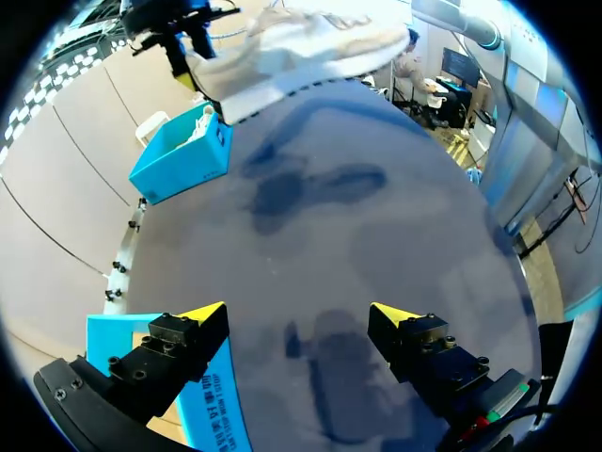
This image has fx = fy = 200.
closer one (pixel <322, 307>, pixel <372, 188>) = pixel <322, 307>
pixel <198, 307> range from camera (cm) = 33
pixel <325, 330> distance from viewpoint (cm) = 28
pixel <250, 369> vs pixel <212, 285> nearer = pixel <250, 369>
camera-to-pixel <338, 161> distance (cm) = 47
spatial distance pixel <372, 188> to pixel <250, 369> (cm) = 42
